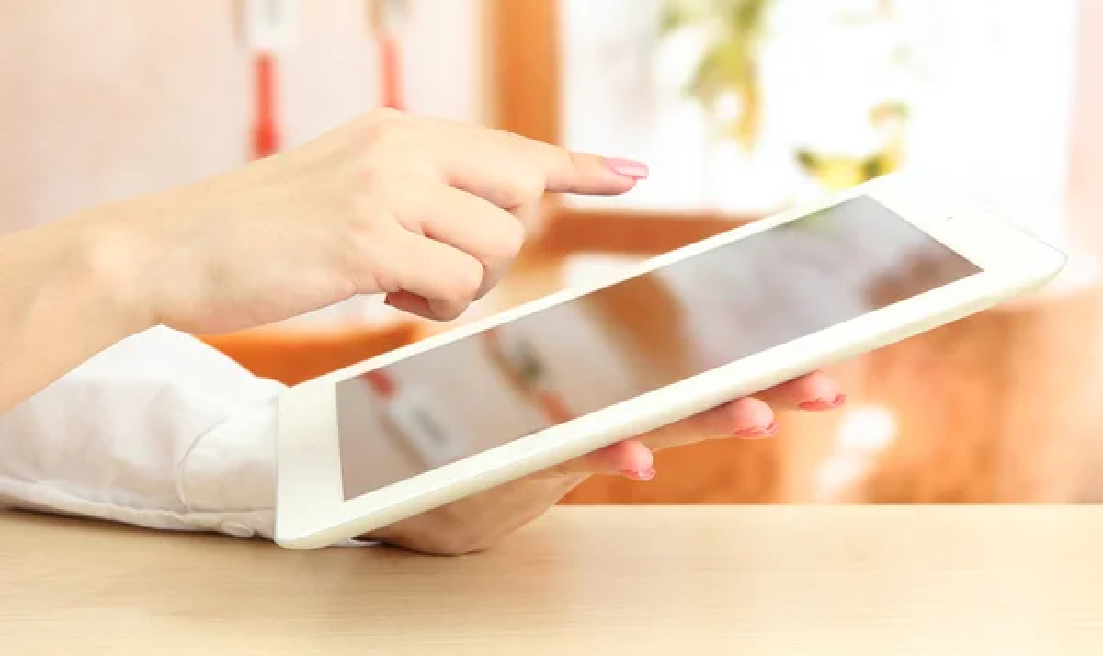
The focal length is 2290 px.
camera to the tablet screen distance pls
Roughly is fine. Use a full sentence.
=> The camera sees the tablet screen at a depth of 671 millimetres.
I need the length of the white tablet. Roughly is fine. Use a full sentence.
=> End to end, the white tablet spans about 223 millimetres.
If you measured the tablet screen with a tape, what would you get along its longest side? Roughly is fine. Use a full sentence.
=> The estimated length of the tablet screen is 185 millimetres.
